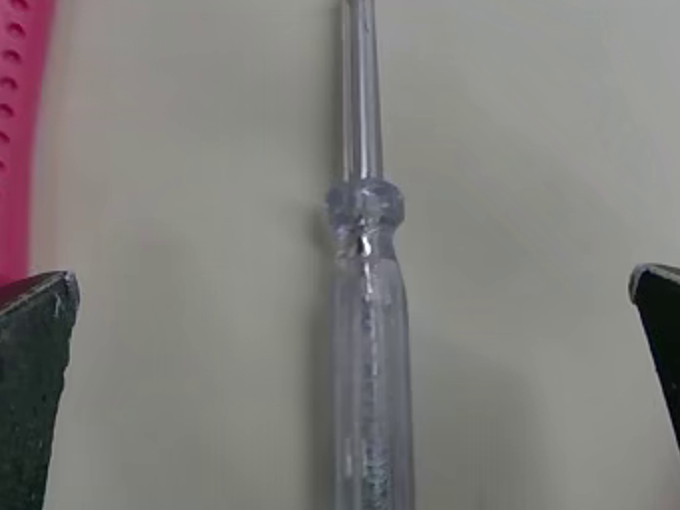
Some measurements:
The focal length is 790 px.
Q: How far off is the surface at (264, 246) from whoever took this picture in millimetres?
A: Around 131 millimeters
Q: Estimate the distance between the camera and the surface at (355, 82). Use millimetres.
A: Around 140 millimeters
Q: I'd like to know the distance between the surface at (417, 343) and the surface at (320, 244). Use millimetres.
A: Around 23 millimeters
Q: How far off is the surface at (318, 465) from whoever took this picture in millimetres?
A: Around 122 millimeters
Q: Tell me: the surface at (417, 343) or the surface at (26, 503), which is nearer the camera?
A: The surface at (26, 503)
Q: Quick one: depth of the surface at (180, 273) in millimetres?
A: Around 129 millimeters
